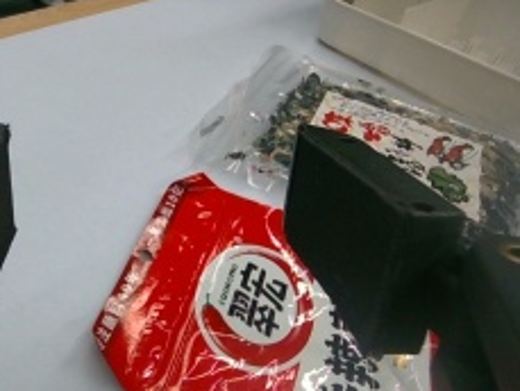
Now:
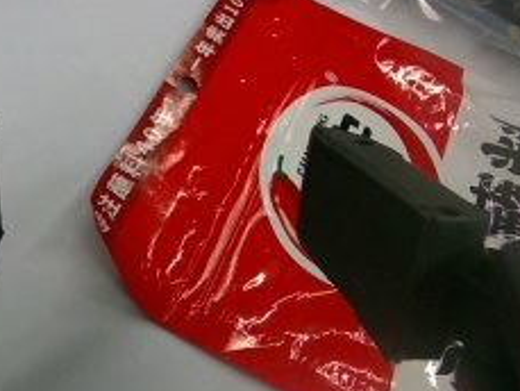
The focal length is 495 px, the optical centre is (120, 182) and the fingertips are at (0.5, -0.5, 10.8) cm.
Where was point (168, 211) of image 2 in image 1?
[140, 334]
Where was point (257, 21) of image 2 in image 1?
[188, 209]
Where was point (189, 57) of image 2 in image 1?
[146, 238]
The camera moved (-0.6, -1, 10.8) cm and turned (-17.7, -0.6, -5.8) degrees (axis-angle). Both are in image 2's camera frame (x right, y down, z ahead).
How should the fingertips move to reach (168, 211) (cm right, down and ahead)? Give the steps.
Match in image 1: (140, 334)
Lens distortion: small, but the shift is too small to rely on once the turn is undone
Depth by eye: about 15.2 cm
Right of the camera = (x - centre x) * depth / focal length = (168 - 120) * 15.2 / 495 = 1.5 cm
Down from the camera = (y - centre y) * depth / focal length = (211 - 182) * 15.2 / 495 = 0.9 cm
From the fingertips = (right, down, depth) - fingertips = (1.5, 0.9, 15.2) - (0.5, -0.5, 10.8) = (1.0, 1.4, 4.4) cm
Between the fingers? no
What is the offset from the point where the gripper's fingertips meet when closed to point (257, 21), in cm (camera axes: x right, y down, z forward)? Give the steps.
Match in image 1: (188, 209)
Lens distortion: small
Without the rotation = (188, 209) rotated by (17.7, 0.6, 5.8) degrees = (200, 61)
Shift in x = 200 - 257 = -57 px
Pixels from centre = 200 - 120 = 80 px
Depth = (focal length * move right - pixels from centre * move ahead) / shift = (495 * (-0.6) - 80 * 10.8) / (-57) = (-297 - 864) / (-57) = -1161 / (-57) = 20.4 cm
Right of the camera = (x - centre x) * depth / focal length = (257 - 120) * 20.4 / 495 = 5.6 cm
Down from the camera = (y - centre y) * depth / focal length = (21 - 182) * 20.4 / 495 = -6.6 cm
From the fingertips = (right, down, depth) - fingertips = (5.6, -6.6, 20.4) - (0.5, -0.5, 10.8) = (5.1, -6.1, 9.6) cm
Between the fingers? no
